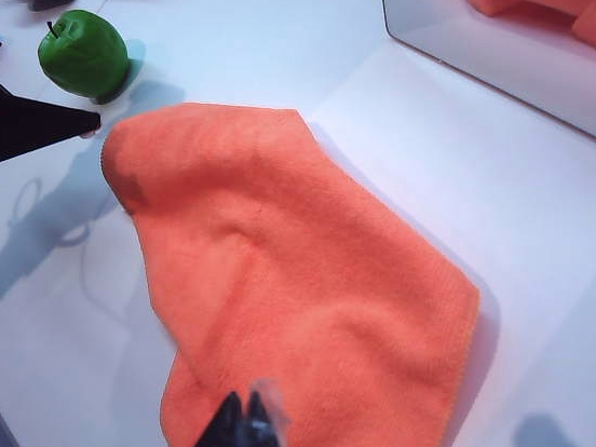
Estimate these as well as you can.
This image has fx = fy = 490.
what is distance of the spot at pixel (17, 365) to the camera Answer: 0.396 meters
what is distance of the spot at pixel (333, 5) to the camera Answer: 0.384 meters
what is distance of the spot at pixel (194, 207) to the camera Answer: 0.332 meters
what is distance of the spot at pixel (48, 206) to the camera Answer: 0.471 meters
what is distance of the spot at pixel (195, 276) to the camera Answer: 0.309 meters
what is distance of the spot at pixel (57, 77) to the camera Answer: 0.459 meters
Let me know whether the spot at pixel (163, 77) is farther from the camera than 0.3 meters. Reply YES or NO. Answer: YES
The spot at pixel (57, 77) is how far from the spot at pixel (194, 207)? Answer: 0.238 meters
